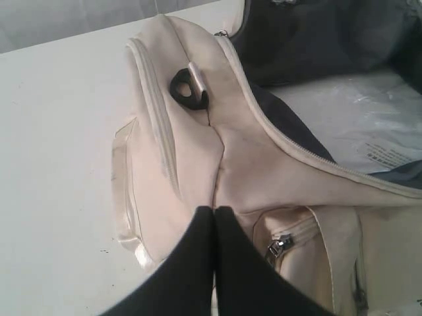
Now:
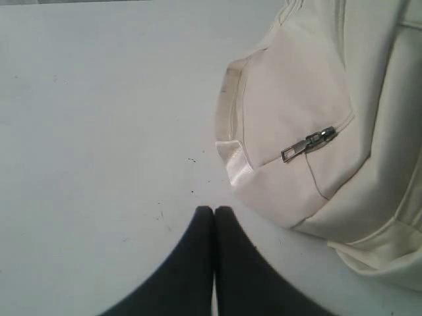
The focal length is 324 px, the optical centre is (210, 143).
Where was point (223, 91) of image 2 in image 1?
[114, 178]
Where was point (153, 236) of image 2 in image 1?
out of view
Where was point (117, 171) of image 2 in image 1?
[40, 287]
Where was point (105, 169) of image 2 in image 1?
[29, 288]
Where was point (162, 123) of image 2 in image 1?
[67, 217]
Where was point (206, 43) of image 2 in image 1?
[86, 100]
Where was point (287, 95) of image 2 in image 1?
[164, 205]
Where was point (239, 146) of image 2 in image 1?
[139, 242]
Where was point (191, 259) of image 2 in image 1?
on the gripper
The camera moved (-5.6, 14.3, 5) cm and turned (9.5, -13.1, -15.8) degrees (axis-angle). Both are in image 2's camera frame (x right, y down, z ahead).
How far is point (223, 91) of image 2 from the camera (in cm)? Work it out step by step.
Same point in image 1: (114, 178)
Lens distortion: small
Without the rotation = (114, 178) rotated by (-9.5, 13.1, 15.8) degrees = (176, 213)
Parallax in y = 213 − 91 = 122 px
Pixels from centre = 213 − 143 = 70 px
Depth = (focal length × move down − pixels from centre × move ahead) ÷ parallax = (324 × 14.3 − 70 × 5) ÷ 122 = (4633.2 − 350) ÷ 122 = 4283.2 ÷ 122 = 35.1 cm
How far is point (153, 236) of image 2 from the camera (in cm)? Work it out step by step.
Same point in image 1: out of view, so can't triangulate
Depth ≈ 26.3 cm
